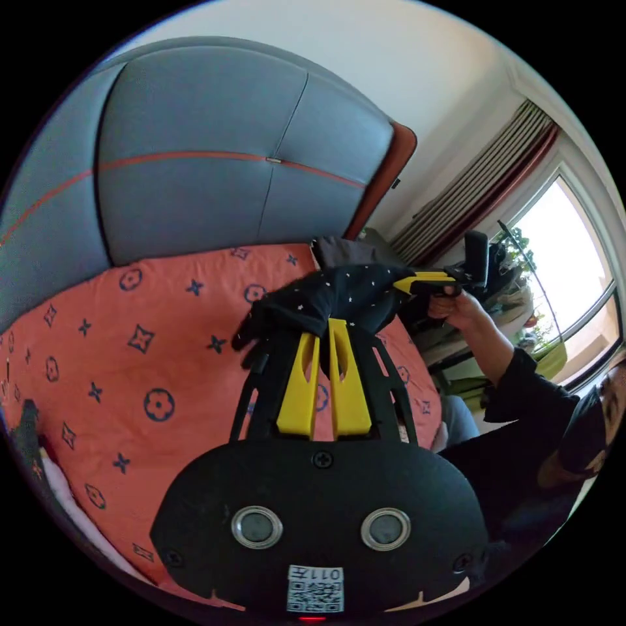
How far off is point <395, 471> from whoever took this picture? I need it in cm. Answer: The camera is 4.1 cm from point <395, 471>.
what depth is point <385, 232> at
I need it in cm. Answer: Around 146.2 cm.
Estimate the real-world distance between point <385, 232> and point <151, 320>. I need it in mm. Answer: 1700 mm
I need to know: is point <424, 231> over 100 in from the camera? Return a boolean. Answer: False
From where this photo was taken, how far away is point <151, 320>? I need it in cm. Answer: It's about 32.9 cm away.
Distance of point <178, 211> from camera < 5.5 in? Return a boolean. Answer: False
